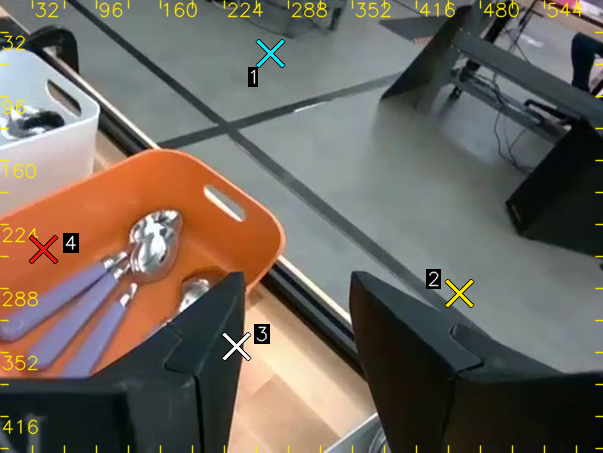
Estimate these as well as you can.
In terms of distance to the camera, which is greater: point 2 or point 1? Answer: Point 1.
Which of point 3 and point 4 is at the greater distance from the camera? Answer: Point 4.
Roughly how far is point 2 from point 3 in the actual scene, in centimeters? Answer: 177.3 cm.
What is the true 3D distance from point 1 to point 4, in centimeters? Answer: 274.9 cm.
